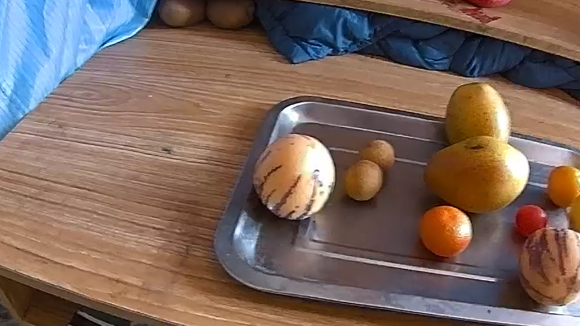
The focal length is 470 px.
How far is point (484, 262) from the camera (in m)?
0.298
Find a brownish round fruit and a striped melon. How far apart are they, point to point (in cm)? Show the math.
Brownish round fruit: at (365, 178), depth ≈ 32.0 cm
Striped melon: at (294, 172), depth ≈ 28.1 cm
Gap in the image plane ≈ 4.7 cm
Depth gap = 32.0 − 28.1 = 3.9 cm
Total distance = √(gap in the image plane² + depth gap²) = √(4.7² + 3.9²) = 6.1 cm
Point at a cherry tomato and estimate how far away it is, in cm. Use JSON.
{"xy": [526, 214], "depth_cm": 30.9}
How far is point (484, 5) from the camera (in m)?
0.463
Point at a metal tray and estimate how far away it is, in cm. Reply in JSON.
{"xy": [354, 252], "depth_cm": 29.8}
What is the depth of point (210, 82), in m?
0.434
